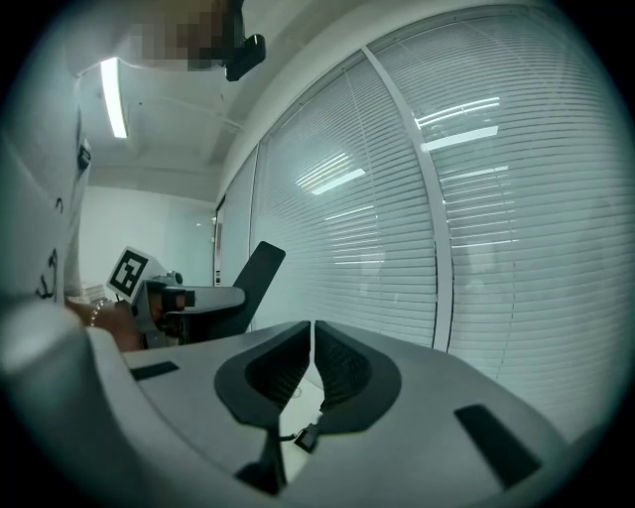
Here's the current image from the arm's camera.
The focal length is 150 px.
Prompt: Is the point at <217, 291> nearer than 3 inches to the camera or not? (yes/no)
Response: no

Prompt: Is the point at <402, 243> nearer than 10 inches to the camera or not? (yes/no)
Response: no

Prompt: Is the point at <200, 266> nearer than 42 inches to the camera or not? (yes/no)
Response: no

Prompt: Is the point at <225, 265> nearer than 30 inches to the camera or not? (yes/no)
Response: no

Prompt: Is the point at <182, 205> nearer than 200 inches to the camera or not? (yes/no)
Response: yes

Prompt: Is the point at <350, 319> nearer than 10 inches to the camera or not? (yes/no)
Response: no

